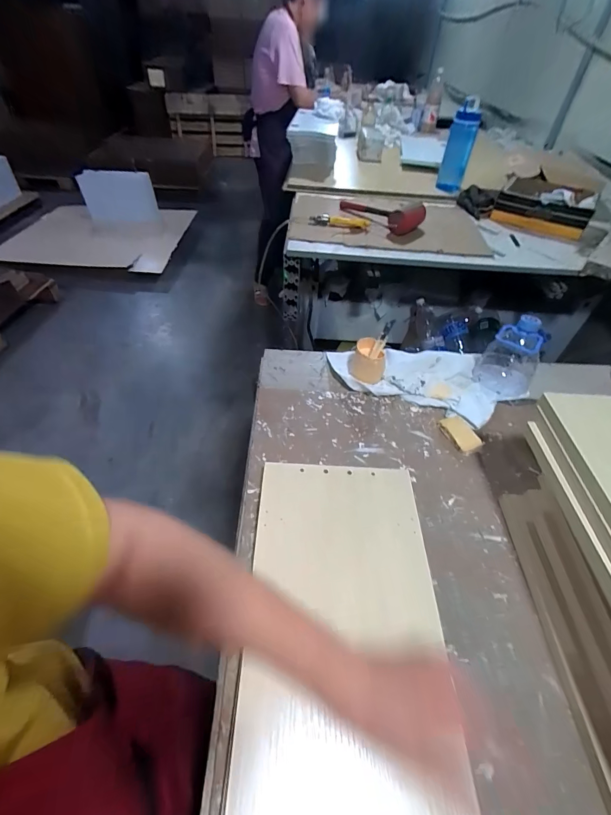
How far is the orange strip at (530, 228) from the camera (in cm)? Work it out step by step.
Edges: (490, 216), (581, 237)
Physical span ≈ 32.3 cm
Span in pixels = sqrt((581 - 490)^2 + (237 - 216)^2) = 93 px
Focal length ≈ 360 px
Depth = focal length * physical span / span in pixels = 360 * 32.3 / 93 = 125.0 cm
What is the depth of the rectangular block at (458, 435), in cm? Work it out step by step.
Edges: (446, 417), (476, 451)
Physical span ≈ 7.2 cm
Span in pixels = sqrt((476 - 446)^2 + (451 - 417)^2) = 45 px
Depth = focal length * physical span / span in pixels = 360 * 7.2 / 45 = 57.6 cm
